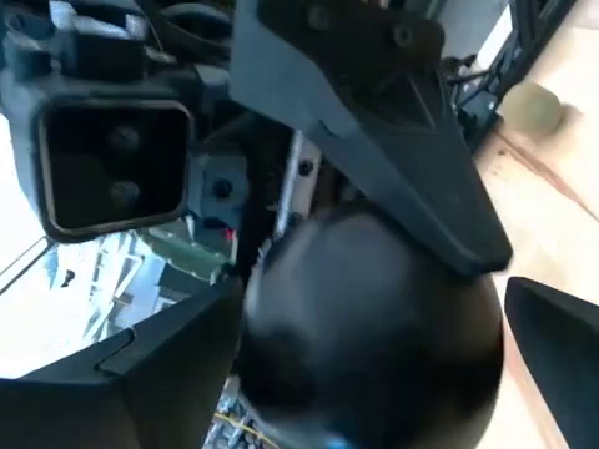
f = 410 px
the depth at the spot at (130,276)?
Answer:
Depth: 522.2 cm.
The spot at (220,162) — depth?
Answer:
Roughly 13.8 cm from the viewpoint.
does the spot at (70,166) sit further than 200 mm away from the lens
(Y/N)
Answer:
N.
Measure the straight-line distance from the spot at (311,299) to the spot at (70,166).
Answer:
About 8.1 cm.
